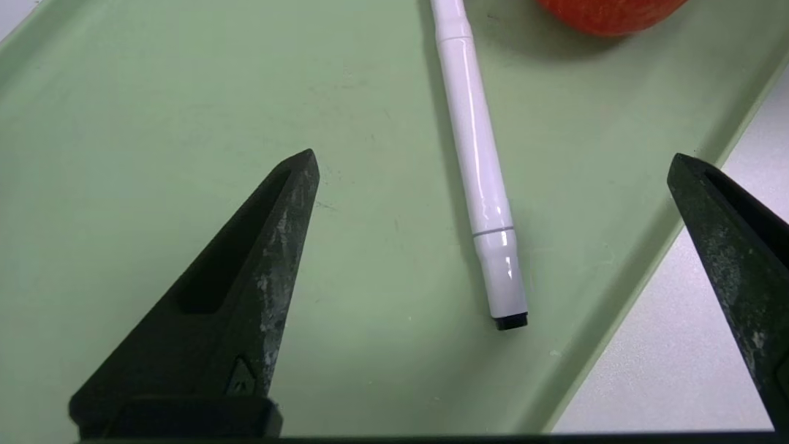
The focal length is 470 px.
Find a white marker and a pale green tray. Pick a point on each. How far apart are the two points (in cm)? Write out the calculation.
White marker: at (487, 203), depth ≈ 17.9 cm
Pale green tray: at (224, 50), depth ≈ 20.6 cm
Difference in the image plane ≈ 13.2 cm
Depth difference = 20.6 - 17.9 = 2.7 cm
Straight-line distance = sqrt(difference in the image plane^2 + depth difference^2) = sqrt(13.2^2 + 2.7^2) = 13.5 cm
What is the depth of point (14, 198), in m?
0.193
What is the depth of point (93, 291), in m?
0.187
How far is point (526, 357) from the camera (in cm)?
18.3
